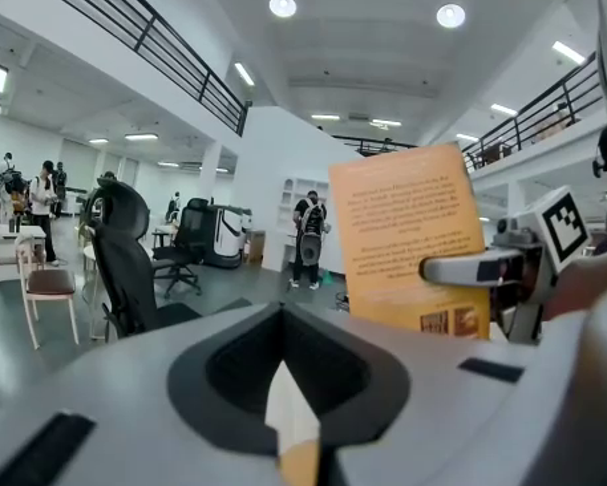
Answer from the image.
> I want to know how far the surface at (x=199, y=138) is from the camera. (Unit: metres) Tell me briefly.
Somewhere near 3.80 m.
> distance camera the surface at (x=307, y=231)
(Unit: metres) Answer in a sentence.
I'd estimate 2.94 m.
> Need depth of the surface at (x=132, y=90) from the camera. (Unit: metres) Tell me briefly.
Looks like 1.50 m.
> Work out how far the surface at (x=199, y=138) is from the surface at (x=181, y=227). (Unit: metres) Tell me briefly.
About 2.75 m apart.
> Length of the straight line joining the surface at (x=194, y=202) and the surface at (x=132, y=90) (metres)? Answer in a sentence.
I get 1.72 m.
